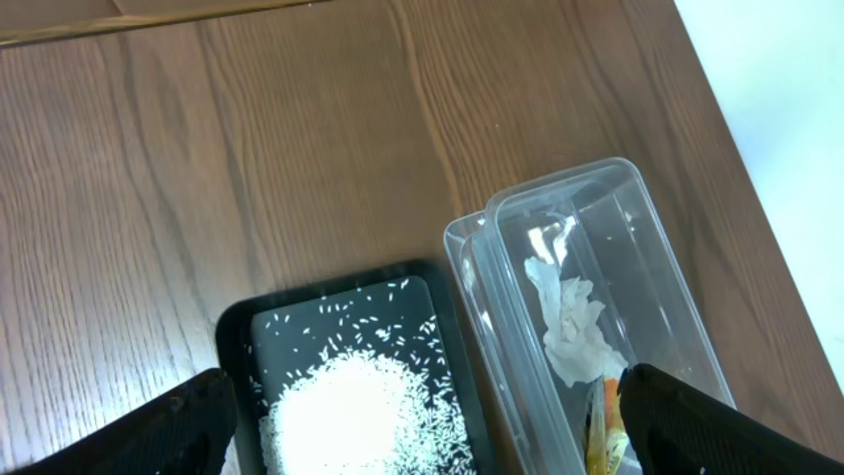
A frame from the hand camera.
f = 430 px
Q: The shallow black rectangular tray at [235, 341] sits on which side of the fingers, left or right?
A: left
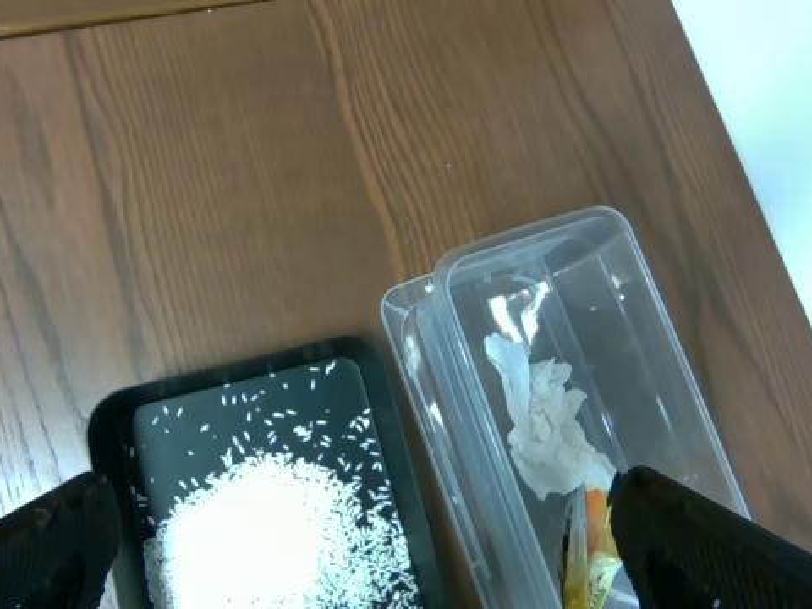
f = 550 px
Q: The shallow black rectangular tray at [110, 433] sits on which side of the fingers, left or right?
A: left
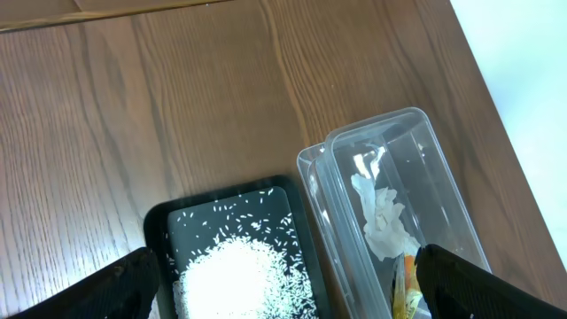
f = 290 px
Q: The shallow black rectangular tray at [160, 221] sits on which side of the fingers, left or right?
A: left
